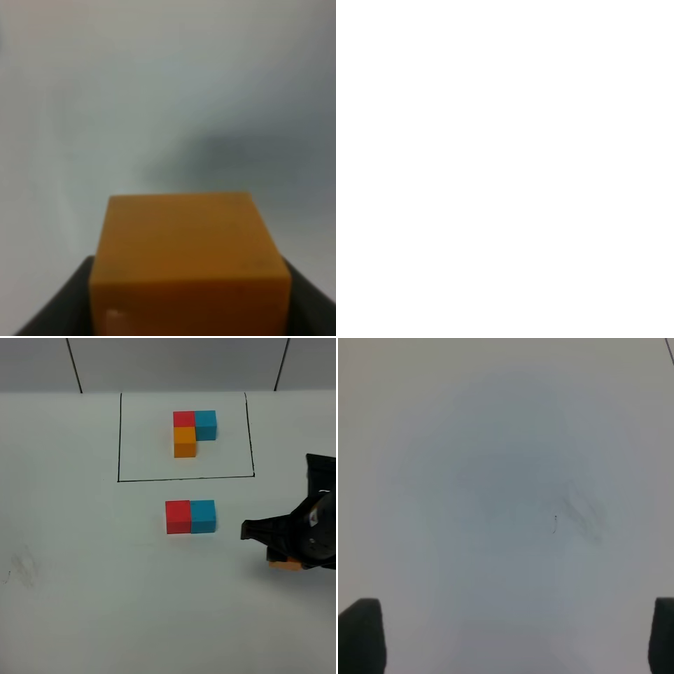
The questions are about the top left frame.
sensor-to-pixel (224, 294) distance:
9.0 cm
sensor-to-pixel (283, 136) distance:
19.9 cm
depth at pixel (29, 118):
21.8 cm
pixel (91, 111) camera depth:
21.1 cm
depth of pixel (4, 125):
22.1 cm
